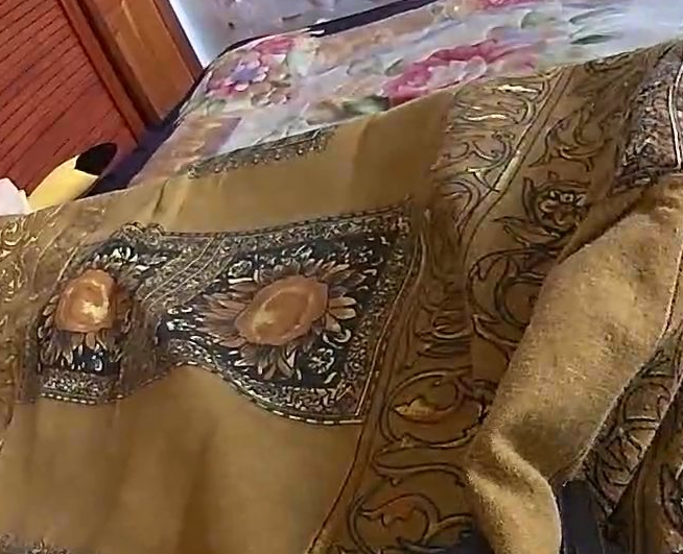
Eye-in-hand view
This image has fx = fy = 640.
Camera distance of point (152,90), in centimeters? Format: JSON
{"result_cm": 143.5}
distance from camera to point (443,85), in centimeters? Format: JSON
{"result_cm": 103.9}
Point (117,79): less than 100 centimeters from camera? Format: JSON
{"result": false}
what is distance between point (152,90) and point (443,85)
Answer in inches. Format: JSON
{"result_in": 29.3}
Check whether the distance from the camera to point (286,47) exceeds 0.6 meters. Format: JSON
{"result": true}
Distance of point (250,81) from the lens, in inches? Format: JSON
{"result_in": 53.3}
